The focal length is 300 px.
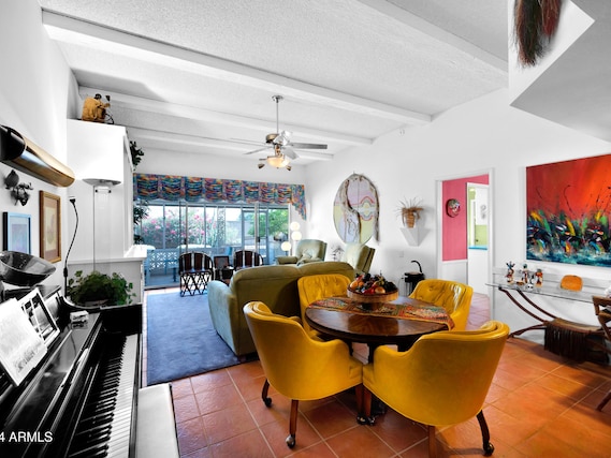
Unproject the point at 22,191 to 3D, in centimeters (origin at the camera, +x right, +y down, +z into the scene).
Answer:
(-158, -21, 176)

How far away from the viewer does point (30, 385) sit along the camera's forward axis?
0.97m

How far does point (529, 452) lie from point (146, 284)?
23.4ft

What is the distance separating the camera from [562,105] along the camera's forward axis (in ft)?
6.46

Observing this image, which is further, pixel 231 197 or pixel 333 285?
pixel 231 197

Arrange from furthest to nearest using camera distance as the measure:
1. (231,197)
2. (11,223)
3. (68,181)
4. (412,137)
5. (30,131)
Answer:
(231,197) > (412,137) > (68,181) > (30,131) > (11,223)

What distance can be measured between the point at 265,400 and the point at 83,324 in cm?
134

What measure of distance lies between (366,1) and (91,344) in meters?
2.69

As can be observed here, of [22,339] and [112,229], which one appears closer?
[22,339]

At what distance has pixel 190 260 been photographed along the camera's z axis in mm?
6401

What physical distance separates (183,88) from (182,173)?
11.5 feet

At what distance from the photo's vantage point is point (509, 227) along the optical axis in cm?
366

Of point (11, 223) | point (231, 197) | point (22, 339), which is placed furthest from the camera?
point (231, 197)

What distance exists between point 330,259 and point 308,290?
13.9 feet

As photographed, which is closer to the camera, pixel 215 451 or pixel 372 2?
pixel 215 451

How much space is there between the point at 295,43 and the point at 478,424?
11.2 feet

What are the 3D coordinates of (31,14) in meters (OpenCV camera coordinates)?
(-1.87, -1.47, 2.15)

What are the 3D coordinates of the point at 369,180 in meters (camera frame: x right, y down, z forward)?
(1.34, -1.00, 6.14)

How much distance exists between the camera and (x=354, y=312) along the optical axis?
2.31 metres

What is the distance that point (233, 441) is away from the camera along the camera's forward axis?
1.91 metres

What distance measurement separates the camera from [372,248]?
5.70 meters

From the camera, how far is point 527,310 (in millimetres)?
3312

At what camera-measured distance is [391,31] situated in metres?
2.48
